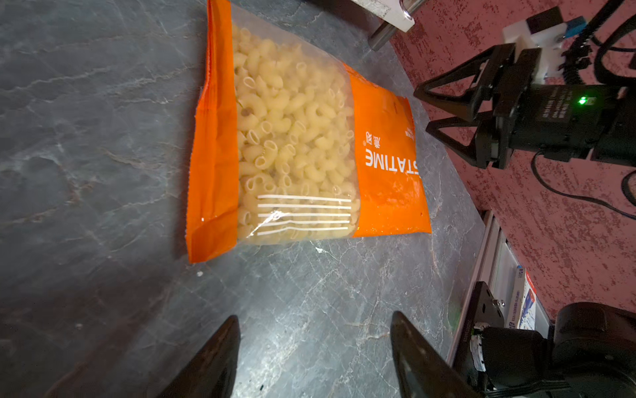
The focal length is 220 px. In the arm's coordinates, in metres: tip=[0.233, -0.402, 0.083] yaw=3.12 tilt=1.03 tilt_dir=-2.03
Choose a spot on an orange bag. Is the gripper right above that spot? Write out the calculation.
Orange bag: pixel (303, 165)
Where the gripper would land: (250, 319)
Gap right in the picture ≈ 0.016 m
Gap up in the picture ≈ 0.099 m
Picture right, in the arm's axes = (cos(yaw), sin(yaw)) = (cos(3.12), sin(3.12)) = (-1.000, 0.022)
Picture up, in the arm's axes = (-sin(yaw), cos(yaw)) = (-0.022, -1.000)
Move = gap right · picture right + gap up · picture up = 0.016 · (-1.000, 0.022) + 0.099 · (-0.022, -1.000) = (-0.018, -0.099) m
Target = tip + move = (0.233, -0.402) + (-0.018, -0.099) = (0.215, -0.501) m
Distance to move = √((-0.018)² + (-0.099)²) = 0.101 m
Lined up (within 0.02 m)? 0.101 ≥ 0.02, so no
